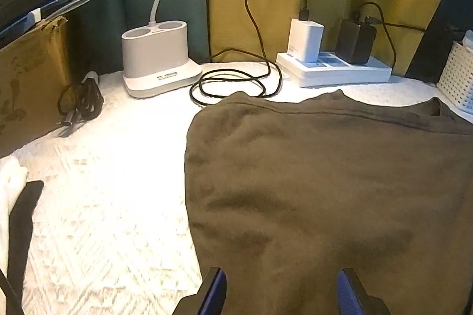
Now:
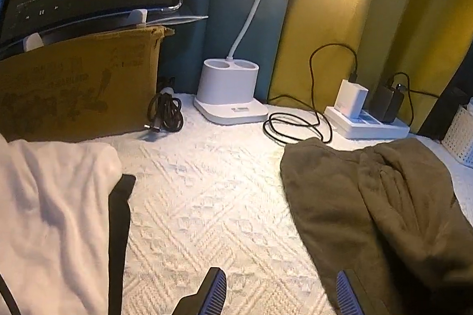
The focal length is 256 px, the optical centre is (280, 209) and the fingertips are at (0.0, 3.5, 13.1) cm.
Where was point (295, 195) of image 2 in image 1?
[194, 174]
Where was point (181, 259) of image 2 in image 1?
[63, 271]
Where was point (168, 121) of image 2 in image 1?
[85, 109]
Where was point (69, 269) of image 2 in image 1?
out of view
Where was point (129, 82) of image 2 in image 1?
[37, 83]
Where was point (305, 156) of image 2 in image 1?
[219, 119]
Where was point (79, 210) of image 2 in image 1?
out of view
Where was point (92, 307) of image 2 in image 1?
out of view
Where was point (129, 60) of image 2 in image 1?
[30, 63]
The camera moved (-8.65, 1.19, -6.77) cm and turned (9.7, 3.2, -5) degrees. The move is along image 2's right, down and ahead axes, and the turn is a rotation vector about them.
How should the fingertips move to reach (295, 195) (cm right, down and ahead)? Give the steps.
Same point in image 1: (194, 174)
Lens distortion: small
Corrected for the turn = (194, 174) rotated by (-9.7, -3.2, 5) degrees = (180, 209)
Parallax in x = 180 - 295 = -115 px
Pixels from centre = 180 - 280 = -100 px
Depth = (focal length · move right - pixels from centre · move ahead) / parallax = (256 · (-8.65) - (-100) · (-6.77)) / (-115) = (-2214.4 - 677) / (-115) = -2891.4 / (-115) = 25.1 cm
Right of the camera = (x - centre x) · depth / focal length = (295 - 280) · 25.1 / 256 = 1.5 cm
Down from the camera = (y - centre y) · depth / focal length = (195 - 209) · 25.1 / 256 = -1.4 cm
From the fingertips = (right, down, depth) - fingertips = (1.5, -1.4, 25.1) - (0.0, 3.5, 13.1) = (1.5, -4.9, 12.0) cm
Would the fingertips close on that exact spot? no
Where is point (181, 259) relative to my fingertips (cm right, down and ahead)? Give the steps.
Same point in image 1: (63, 271)
Lens distortion: too large to triangulate
Depth by eye ≈ 17.4 cm
Right of the camera ≈ -7.3 cm
Down from the camera ≈ 3.7 cm
From the fingertips = (right, down, depth) - fingertips = (-7.3, 3.7, 17.4) - (0.0, 3.5, 13.1) = (-7.3, 0.2, 4.3) cm
Would the fingertips close on that exact spot? no
